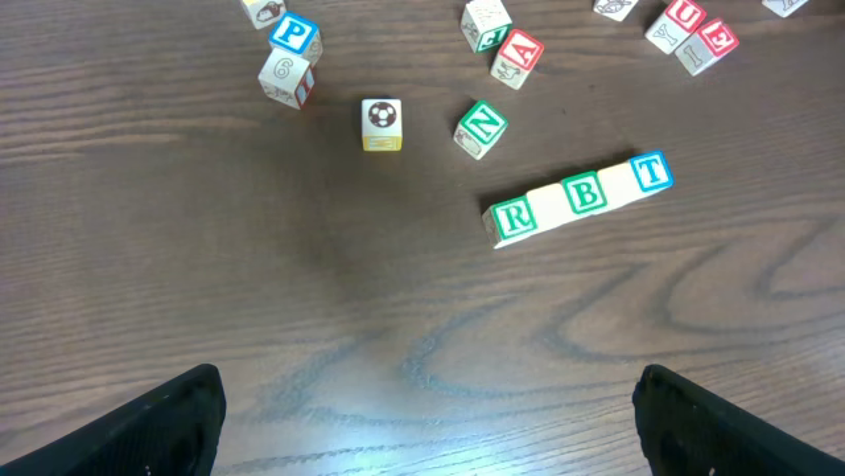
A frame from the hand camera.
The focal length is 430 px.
Input: From the jaws, how far left or right is the green-faced cube at (508, 220)?
A: left: 61 millimetres
B: right: 61 millimetres
Output: B: right: 61 millimetres
Input: How far laterally do the gripper fingers have to travel to be aligned with the ball block at (285, 77)?
A: left: 106 millimetres
B: right: 106 millimetres
Output: A: left: 106 millimetres
Input: camera view, up or down, to get the fingers pointed at the ball block at (285, 77)
A: down
B: up
Output: B: up
